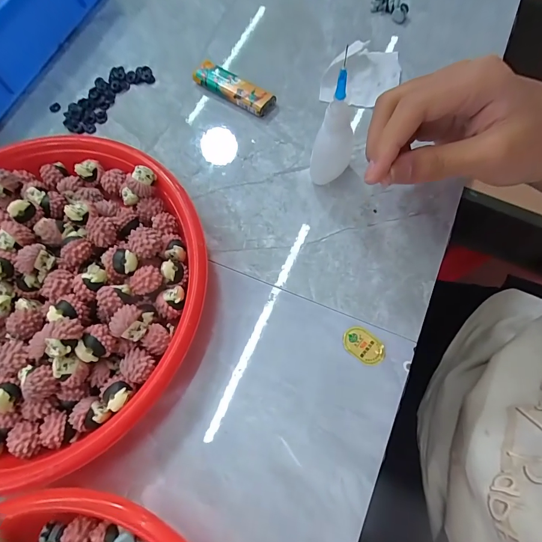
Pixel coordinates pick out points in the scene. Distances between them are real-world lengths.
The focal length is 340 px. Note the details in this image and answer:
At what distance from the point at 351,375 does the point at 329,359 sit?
0.054 ft

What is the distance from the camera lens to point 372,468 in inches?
7.68

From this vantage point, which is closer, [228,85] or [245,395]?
[245,395]

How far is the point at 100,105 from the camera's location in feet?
1.002

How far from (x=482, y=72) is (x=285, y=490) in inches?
9.76

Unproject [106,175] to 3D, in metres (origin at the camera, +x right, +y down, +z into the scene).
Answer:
(-0.123, -0.072, 0.256)

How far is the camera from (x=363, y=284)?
23.4cm

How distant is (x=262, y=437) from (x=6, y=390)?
0.149 meters

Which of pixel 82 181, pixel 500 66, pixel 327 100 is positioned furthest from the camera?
pixel 327 100

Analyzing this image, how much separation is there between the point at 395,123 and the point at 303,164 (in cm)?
9.7

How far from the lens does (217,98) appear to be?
297 millimetres

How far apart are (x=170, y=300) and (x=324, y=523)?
0.155m

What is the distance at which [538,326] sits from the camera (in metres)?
0.296

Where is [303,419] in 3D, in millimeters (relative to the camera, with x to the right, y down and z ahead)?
(20, 90, 207)

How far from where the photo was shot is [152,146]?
288 mm

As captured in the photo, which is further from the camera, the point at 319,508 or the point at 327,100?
the point at 327,100

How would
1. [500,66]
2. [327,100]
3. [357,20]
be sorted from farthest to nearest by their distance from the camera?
[357,20] → [327,100] → [500,66]

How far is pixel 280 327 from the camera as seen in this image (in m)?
0.228

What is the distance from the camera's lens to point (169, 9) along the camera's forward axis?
1.134 ft

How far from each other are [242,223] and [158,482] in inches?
6.89

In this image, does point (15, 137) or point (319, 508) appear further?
point (15, 137)

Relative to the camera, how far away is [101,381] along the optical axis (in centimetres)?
20.7

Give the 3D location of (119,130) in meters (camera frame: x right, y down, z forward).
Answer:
(-0.132, -0.122, 0.298)
